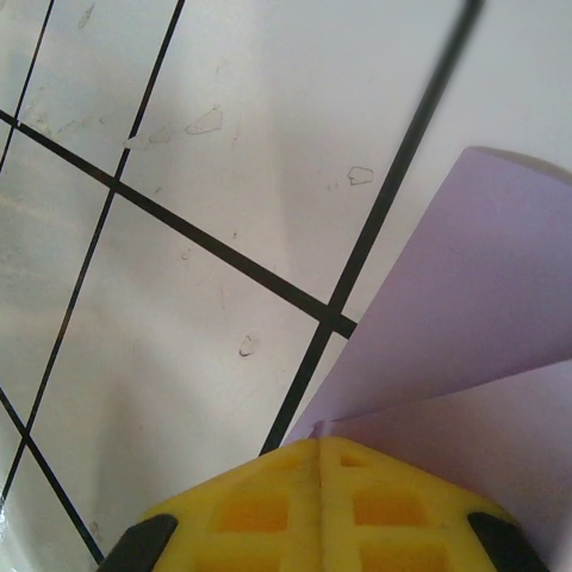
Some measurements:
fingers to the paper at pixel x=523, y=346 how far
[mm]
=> Around 45 mm to the paper at pixel x=523, y=346.
